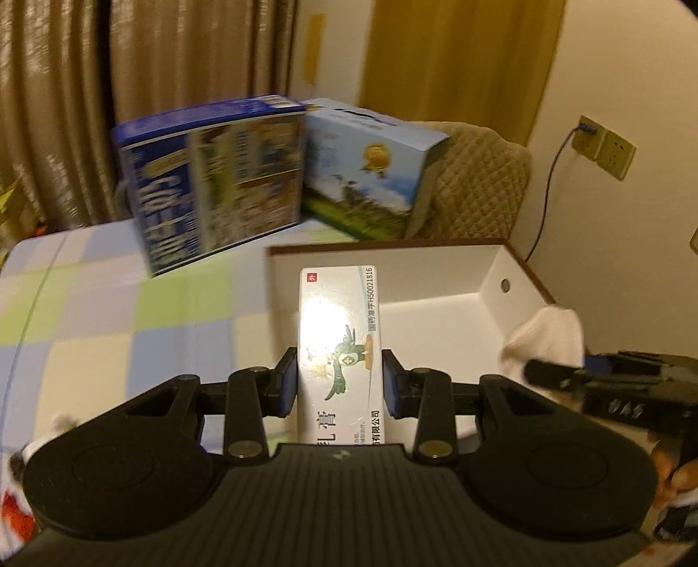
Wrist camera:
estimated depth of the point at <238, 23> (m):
0.940
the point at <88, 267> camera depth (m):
0.443
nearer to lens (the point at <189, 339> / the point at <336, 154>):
point at <189, 339>
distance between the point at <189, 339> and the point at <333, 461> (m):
0.386
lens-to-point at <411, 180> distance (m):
0.464
